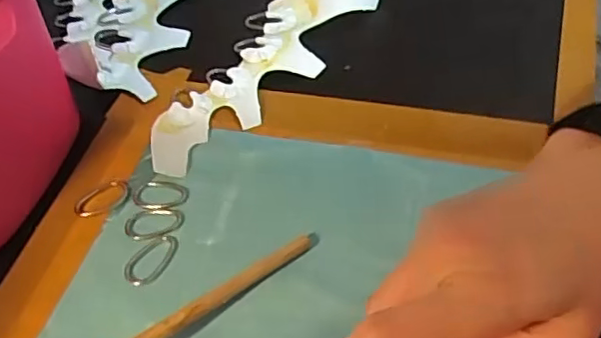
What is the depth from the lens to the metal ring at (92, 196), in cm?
37.4
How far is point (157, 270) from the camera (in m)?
0.34
